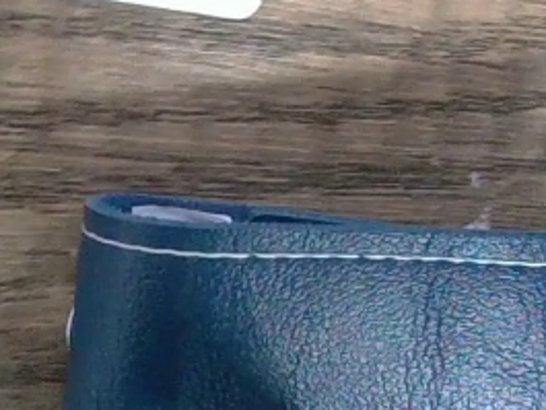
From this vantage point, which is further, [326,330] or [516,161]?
[516,161]

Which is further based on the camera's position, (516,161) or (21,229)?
(516,161)

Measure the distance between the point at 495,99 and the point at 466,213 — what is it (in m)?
0.016

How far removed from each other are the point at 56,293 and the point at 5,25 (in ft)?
0.106

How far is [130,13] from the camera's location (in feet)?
0.299

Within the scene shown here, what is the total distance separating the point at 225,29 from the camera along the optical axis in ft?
0.315

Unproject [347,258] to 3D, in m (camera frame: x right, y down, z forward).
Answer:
(0.008, 0.006, 0.089)

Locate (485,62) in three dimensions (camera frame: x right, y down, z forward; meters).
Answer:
(0.029, -0.019, 0.112)

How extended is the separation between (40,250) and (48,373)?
0.054 feet

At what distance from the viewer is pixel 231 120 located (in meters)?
0.100

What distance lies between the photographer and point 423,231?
0.299ft

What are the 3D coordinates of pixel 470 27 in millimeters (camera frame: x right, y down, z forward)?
(26, -24, 109)

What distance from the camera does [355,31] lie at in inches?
4.05

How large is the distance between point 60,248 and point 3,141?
0.015 m

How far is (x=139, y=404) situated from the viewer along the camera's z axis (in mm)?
89

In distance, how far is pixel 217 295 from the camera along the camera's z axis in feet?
0.284

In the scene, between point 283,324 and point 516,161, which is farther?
point 516,161

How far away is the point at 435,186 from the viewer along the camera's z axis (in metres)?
0.114

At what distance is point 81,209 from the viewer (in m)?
0.095

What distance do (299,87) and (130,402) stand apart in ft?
0.142

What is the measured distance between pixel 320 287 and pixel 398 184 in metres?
0.029
